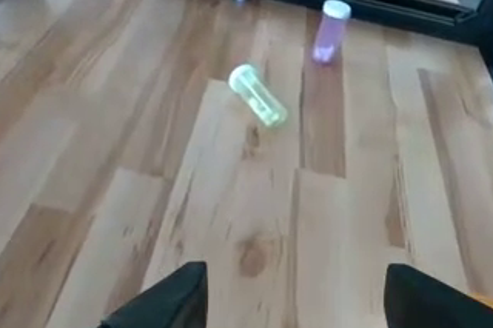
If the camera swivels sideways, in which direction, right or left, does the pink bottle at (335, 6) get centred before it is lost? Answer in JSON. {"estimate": "right"}
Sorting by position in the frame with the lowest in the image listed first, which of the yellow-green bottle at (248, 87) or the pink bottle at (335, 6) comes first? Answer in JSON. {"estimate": "the yellow-green bottle"}
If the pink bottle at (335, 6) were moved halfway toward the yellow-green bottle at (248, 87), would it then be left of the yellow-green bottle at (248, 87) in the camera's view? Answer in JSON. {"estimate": "no"}
